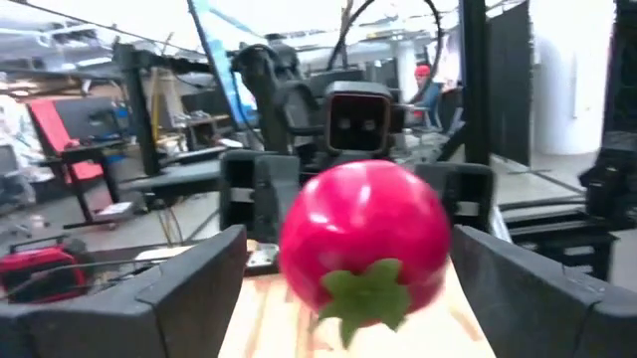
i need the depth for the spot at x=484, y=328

The spot at x=484, y=328 sits about 89 mm away.

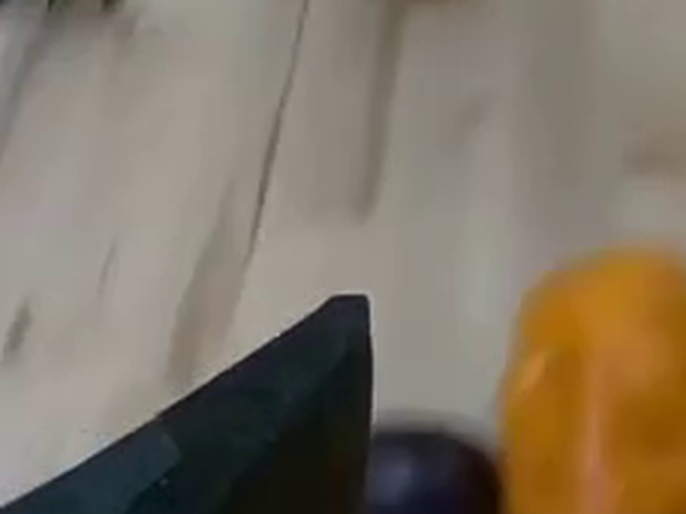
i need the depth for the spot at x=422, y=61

The spot at x=422, y=61 sits about 377 mm away.

